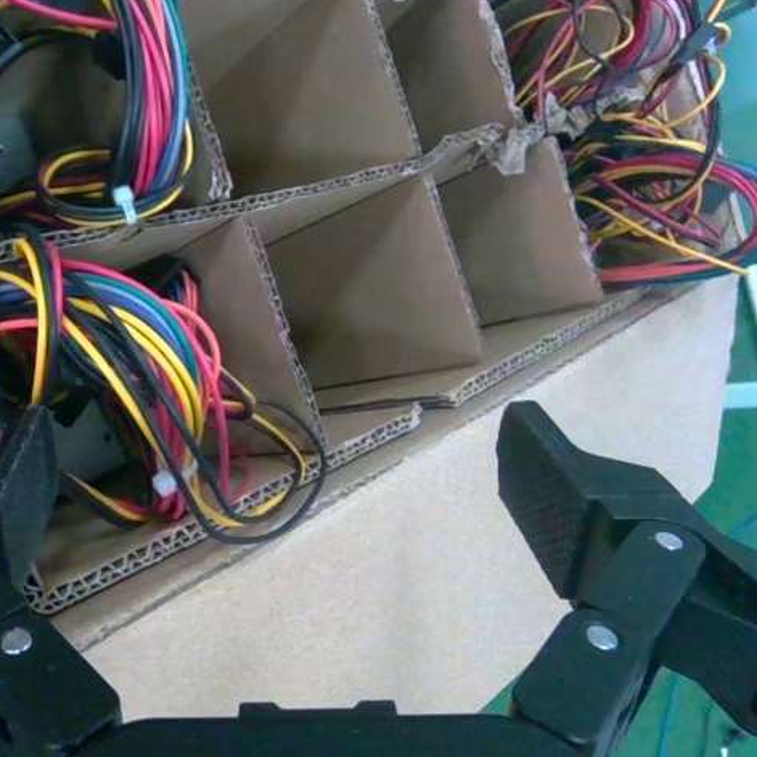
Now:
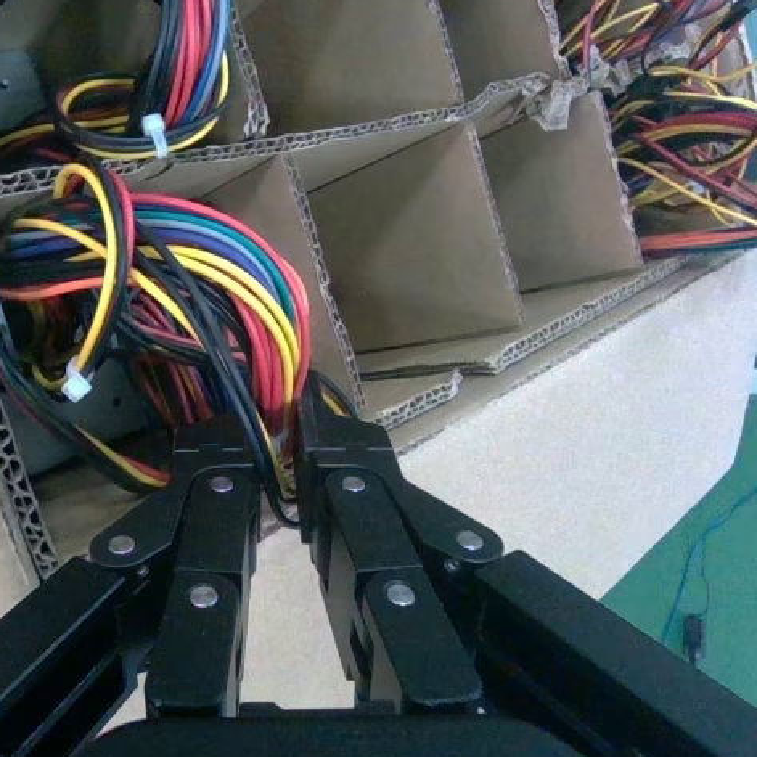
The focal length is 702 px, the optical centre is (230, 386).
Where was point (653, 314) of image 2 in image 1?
[611, 344]
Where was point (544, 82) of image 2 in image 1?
[499, 132]
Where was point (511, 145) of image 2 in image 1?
[475, 188]
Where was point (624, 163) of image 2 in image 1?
[583, 201]
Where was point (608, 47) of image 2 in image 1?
[564, 94]
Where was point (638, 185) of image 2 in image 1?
[600, 221]
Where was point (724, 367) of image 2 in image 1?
[690, 391]
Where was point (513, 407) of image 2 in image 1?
[471, 439]
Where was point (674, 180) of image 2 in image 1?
[629, 218]
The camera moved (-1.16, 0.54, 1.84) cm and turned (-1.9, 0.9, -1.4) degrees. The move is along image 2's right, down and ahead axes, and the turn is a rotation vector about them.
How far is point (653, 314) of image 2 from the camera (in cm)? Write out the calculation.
Same point in image 1: (611, 344)
Lens distortion: small
With the camera's turn undone = (611, 344) rotated by (1.9, -0.9, 1.4) degrees = (599, 330)
Shift in x = 599 - 653 = -54 px
Pixels from centre = 599 - 230 = 369 px
Depth = (focal length · move right - pixels from centre · move ahead) / shift = (702 · (-1.16) - 369 · 1.84) / (-54) = (-814.32 - 678.96) / (-54) = -1493.28 / (-54) = 27.7 cm
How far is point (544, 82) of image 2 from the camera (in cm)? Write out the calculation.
Same point in image 1: (499, 132)
Lens distortion: small
With the camera's turn undone = (499, 132) rotated by (1.9, -0.9, 1.4) degrees = (496, 114)
Shift in x = 496 - 544 = -48 px
Pixels from centre = 496 - 230 = 266 px
Depth = (focal length · move right - pixels from centre · move ahead) / shift = (702 · (-1.16) - 266 · 1.84) / (-48) = (-814.32 - 489.44) / (-48) = -1303.76 / (-48) = 27.2 cm
